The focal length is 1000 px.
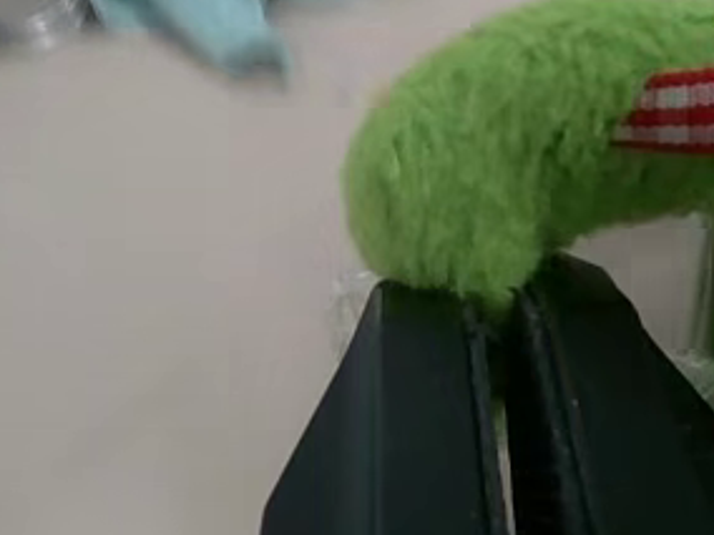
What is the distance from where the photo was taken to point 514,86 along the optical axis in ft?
0.269

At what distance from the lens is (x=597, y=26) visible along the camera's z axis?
0.083 metres

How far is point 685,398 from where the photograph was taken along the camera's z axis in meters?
0.071

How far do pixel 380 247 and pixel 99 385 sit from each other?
191 mm

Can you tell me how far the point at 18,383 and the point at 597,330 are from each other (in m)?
0.215

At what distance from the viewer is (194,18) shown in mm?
395

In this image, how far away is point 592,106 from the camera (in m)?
0.082

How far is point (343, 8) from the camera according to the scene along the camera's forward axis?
42.5 cm

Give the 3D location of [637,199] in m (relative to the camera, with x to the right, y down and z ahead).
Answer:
(0.024, -0.006, 0.086)

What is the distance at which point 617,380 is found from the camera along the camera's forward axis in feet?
0.238

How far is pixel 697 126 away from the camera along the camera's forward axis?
8.0cm

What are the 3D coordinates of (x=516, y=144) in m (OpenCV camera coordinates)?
(0.013, -0.010, 0.082)

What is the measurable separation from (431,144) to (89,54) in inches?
14.01

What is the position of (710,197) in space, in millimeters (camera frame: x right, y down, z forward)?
(31, -6, 85)

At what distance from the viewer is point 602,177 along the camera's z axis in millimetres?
84
